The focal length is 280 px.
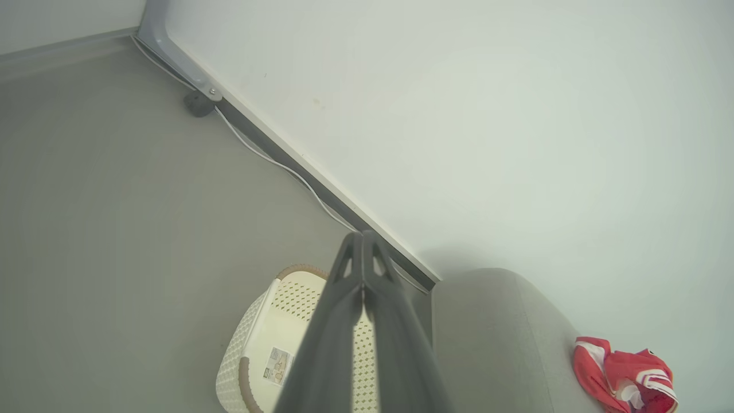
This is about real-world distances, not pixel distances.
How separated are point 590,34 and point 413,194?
1.604ft

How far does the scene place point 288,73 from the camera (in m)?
0.639

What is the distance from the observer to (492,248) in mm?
857

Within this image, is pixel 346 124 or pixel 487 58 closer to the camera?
pixel 487 58

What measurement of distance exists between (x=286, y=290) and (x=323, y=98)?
44.6 centimetres

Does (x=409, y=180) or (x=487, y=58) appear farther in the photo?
(x=409, y=180)

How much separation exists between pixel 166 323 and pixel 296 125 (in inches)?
20.46

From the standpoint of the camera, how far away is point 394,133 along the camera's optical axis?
685mm

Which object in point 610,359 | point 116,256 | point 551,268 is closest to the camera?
point 116,256

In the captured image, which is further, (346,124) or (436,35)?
(346,124)

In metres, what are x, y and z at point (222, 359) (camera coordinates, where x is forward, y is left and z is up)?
(0.451, 0.246, -0.235)

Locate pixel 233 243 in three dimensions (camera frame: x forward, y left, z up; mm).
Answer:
(575, 286, -52)

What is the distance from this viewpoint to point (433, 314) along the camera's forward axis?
2.472 ft

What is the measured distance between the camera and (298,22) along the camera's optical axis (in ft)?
1.860

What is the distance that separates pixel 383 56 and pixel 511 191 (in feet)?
1.491

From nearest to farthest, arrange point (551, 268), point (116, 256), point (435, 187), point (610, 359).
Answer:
point (116, 256), point (610, 359), point (435, 187), point (551, 268)

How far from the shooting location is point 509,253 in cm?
85.4

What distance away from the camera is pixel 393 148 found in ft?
2.327

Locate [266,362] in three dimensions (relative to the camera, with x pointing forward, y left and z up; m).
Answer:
(0.495, 0.187, -0.260)

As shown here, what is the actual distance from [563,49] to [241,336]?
29.52 inches

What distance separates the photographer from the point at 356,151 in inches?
28.96

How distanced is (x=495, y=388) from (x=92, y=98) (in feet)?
3.136

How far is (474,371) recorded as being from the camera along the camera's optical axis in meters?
0.566
